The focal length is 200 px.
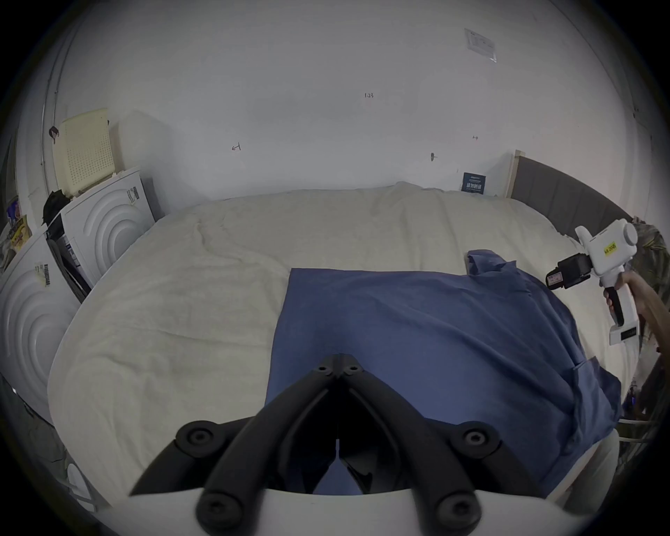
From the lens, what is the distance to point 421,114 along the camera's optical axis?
2.351 ft

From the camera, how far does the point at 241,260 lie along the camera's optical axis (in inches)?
16.43

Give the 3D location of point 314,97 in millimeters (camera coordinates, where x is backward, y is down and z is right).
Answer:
(-673, -765, -91)

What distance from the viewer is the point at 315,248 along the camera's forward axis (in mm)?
451

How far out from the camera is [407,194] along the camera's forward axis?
0.761m

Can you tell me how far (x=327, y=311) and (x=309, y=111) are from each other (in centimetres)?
88.4

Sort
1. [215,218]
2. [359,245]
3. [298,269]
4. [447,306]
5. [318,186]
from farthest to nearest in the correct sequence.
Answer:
[318,186] → [215,218] → [359,245] → [298,269] → [447,306]

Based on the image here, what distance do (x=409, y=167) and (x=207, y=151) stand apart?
41.08 inches

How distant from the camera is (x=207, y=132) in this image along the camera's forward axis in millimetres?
708

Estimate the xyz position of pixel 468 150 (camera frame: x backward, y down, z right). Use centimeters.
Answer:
(-80.5, -65.1, 73.3)

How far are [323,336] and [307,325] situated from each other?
0.100 feet

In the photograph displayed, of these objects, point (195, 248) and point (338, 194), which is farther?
point (338, 194)

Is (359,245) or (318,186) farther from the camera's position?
(318,186)

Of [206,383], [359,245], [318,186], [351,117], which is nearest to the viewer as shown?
[206,383]

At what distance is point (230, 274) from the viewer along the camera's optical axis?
0.379m

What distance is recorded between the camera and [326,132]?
77.6 cm

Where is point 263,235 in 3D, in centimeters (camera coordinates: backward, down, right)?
(-51.2, -9.1, -19.3)

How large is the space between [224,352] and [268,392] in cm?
9.4

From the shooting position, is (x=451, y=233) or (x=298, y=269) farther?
(x=451, y=233)

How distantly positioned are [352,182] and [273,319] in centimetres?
83.2

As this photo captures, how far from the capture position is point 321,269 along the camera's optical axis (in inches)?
15.23

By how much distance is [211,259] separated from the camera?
1.395ft

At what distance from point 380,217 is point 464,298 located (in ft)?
1.184
